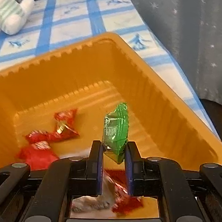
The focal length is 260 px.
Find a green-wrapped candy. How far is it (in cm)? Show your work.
Position in the image: (116, 130)
Edges: (102, 130), (127, 134)
Span in pixels = sqrt((127 - 102)^2 + (134 - 130)^2) = 25 px
Real span ≈ 1.4 cm
Distance = focal length * real span / span in pixels = 260 * 1.4 / 25 = 14.6 cm
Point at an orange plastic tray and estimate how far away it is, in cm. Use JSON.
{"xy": [79, 61], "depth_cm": 37.7}
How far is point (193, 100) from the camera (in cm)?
34.0
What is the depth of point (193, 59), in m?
1.133
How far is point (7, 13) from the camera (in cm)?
53.8
